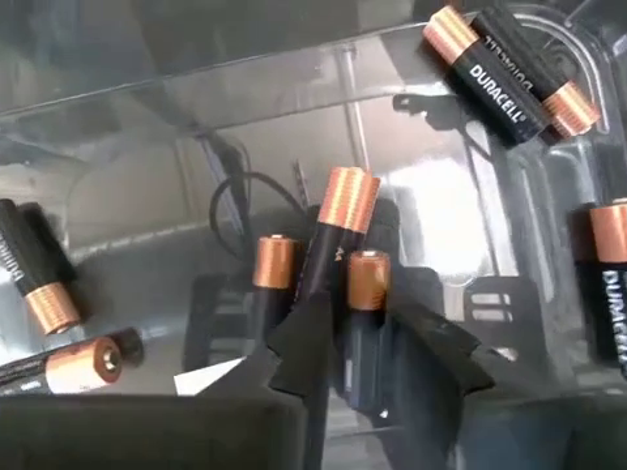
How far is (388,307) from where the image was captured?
0.10 metres

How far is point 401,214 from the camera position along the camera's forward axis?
0.14 meters

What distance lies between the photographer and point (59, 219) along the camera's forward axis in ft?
0.50

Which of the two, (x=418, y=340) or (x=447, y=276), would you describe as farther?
(x=447, y=276)

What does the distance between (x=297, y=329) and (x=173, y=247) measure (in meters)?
0.08

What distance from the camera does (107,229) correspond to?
15.3 centimetres

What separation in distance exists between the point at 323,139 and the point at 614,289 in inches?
4.02

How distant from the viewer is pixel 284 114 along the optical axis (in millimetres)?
150

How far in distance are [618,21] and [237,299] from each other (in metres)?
0.16

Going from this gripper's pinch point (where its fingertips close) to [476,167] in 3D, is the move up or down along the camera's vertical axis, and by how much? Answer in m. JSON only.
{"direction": "up", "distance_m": 0.041}

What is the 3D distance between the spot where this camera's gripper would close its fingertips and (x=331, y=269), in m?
0.01

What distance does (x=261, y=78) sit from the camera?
15.1 cm

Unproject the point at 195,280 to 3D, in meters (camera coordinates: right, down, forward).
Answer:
(-0.042, 0.016, 0.149)

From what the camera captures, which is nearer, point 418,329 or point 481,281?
point 418,329

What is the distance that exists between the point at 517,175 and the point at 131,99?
0.453 feet

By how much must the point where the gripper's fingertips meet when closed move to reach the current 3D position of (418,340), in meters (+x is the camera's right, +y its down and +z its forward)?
(0.011, 0.002, -0.024)

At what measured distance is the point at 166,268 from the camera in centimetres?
15.0

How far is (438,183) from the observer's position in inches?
5.64

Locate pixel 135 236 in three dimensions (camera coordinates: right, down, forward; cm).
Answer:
(-6.4, 0.1, 15.2)

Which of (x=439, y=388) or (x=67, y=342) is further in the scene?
(x=67, y=342)

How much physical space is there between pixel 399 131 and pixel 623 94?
0.243 feet

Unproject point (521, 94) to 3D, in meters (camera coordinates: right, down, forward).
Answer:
(0.063, -0.043, 0.128)

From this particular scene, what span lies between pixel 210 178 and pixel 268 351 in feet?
0.30

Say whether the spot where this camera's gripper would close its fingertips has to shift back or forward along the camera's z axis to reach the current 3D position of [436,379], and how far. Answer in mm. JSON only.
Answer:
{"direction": "back", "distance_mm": 32}

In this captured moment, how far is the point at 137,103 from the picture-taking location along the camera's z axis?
0.505 ft
